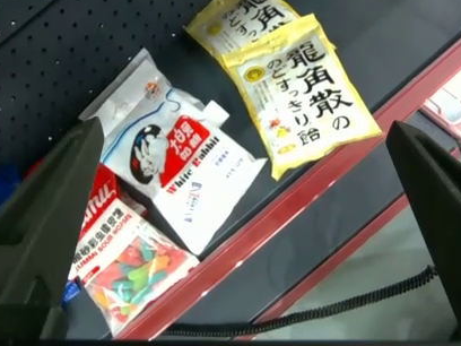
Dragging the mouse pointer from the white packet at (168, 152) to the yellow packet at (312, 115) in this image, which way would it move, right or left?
Right.

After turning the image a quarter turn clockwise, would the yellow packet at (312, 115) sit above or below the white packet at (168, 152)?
Below.

